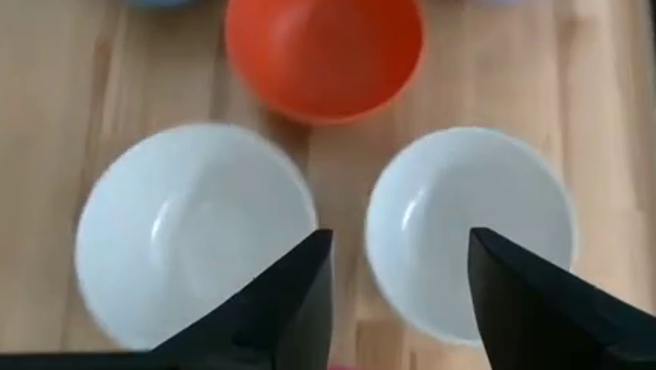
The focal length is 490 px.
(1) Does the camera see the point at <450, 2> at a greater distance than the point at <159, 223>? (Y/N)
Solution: Y
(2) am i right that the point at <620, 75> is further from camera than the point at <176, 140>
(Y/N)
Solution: Y
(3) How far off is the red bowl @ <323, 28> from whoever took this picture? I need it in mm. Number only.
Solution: 415
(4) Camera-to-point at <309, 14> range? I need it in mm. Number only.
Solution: 410
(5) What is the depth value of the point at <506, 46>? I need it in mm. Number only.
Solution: 437
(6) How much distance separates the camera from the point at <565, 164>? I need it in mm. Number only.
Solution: 418
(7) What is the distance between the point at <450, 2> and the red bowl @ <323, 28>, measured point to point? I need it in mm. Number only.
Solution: 127
